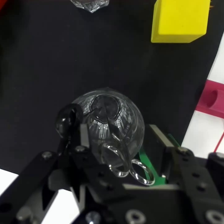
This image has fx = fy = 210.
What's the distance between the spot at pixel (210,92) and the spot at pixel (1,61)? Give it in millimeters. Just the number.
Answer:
306
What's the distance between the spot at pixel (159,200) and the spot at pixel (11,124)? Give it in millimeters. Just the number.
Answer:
300
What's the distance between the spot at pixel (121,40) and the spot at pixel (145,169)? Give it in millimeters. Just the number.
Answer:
182
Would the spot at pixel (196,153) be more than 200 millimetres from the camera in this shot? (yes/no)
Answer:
yes
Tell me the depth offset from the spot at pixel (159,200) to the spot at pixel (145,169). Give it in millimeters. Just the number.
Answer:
215
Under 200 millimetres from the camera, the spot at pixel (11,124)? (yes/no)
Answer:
no
